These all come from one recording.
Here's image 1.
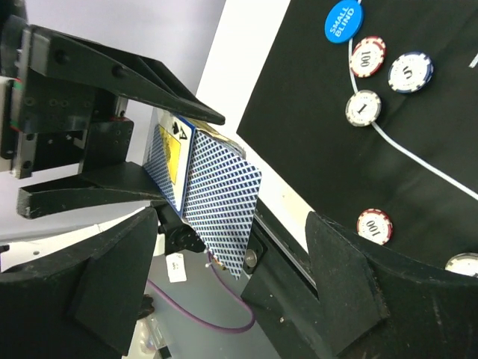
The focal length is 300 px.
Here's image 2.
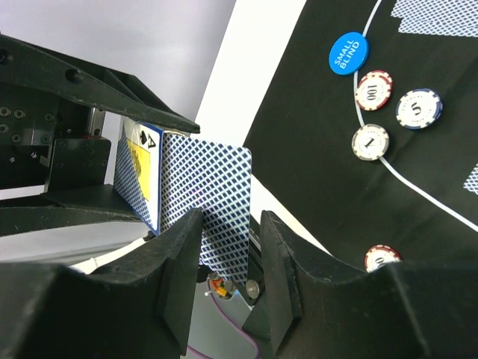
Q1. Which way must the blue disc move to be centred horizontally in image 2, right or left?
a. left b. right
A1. a

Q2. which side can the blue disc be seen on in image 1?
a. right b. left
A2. a

